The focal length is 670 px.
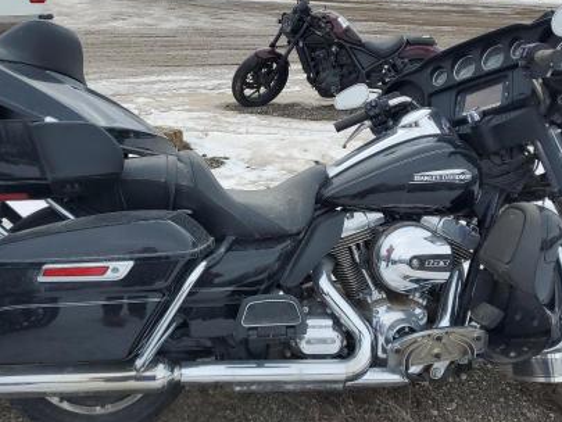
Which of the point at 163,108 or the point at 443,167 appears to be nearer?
the point at 443,167

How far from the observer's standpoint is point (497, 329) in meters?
2.58

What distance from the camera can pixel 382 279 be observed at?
2403 mm

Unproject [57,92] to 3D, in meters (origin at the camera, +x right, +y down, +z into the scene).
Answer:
(-0.79, -0.42, 2.32)

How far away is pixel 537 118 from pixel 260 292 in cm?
118

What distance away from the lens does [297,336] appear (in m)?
2.38

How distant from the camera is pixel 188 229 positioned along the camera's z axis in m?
2.18

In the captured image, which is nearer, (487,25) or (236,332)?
(236,332)

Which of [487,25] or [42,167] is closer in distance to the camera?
[42,167]

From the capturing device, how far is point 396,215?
2455 mm

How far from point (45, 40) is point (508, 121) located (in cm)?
174

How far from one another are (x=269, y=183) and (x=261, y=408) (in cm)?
259

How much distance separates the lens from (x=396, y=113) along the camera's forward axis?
8.92 feet

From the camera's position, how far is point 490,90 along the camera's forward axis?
2.54 meters

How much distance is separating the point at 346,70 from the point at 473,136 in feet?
18.9

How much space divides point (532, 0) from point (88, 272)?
38694mm

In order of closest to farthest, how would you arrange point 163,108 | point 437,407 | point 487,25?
point 437,407
point 163,108
point 487,25

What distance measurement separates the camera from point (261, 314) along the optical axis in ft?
7.63

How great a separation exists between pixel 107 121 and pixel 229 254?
2.17ft

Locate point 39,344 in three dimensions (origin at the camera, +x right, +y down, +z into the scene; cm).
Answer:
(-78, 43, 214)

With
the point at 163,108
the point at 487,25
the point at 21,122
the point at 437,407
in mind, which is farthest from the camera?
the point at 487,25

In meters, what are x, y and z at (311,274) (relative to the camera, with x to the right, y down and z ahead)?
(0.11, 0.22, 2.41)

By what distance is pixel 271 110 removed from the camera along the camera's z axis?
26.4 feet
